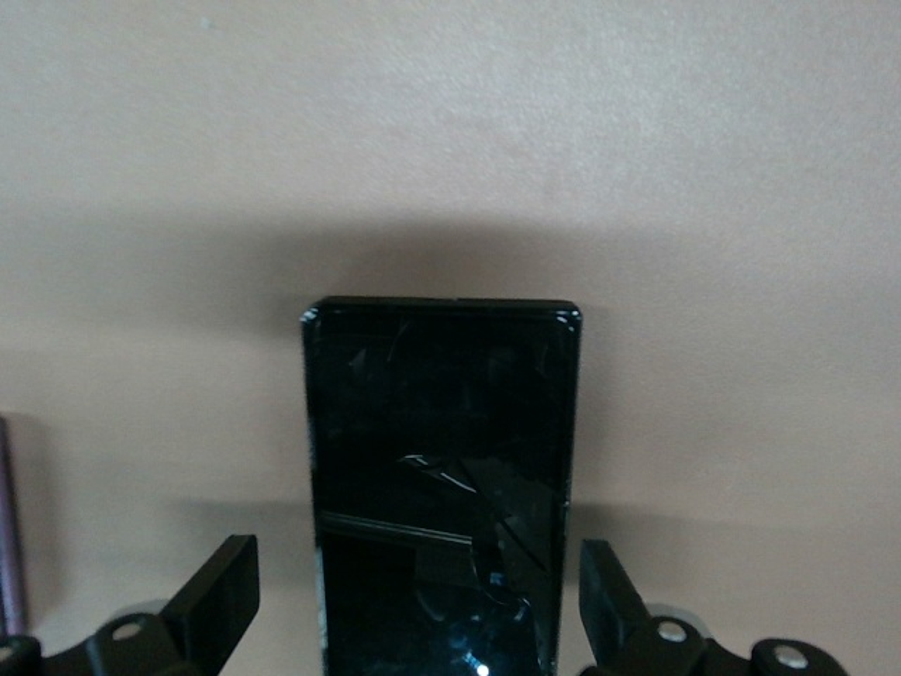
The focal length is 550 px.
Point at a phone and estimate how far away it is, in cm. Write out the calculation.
Position in the image: (441, 464)
Opposite edges: (311, 486), (569, 486)
Span in the image = 569 - 311 = 258 px
Physical span ≈ 6.9 cm
Depth = focal length * physical span / span in the image = 550 * 6.9 / 258 = 14.7 cm
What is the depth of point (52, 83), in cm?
13.0
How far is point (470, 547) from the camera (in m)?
0.150
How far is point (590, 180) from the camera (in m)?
0.133
